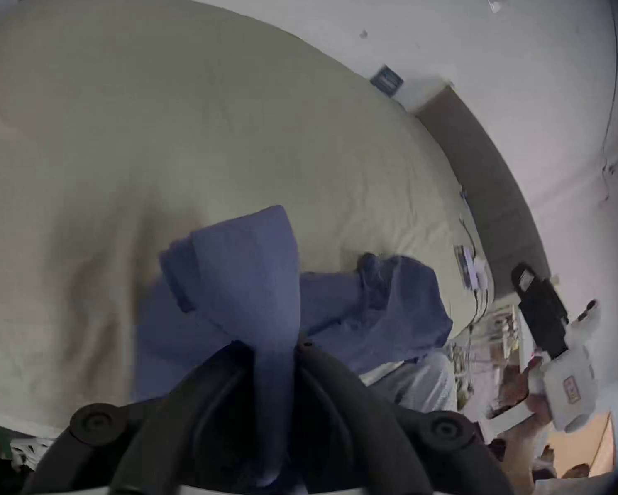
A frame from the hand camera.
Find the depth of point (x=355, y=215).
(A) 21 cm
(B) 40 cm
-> (B)
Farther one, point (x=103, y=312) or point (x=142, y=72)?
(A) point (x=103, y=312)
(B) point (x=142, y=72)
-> (B)
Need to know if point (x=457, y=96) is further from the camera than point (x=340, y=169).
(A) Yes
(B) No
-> (A)
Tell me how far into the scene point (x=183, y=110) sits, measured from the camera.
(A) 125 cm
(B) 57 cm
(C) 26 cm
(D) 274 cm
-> (C)
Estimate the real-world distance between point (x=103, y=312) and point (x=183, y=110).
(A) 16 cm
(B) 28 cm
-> (B)
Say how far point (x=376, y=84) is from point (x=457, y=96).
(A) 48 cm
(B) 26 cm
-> (A)
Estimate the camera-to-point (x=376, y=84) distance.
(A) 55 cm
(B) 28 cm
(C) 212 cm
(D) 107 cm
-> (D)
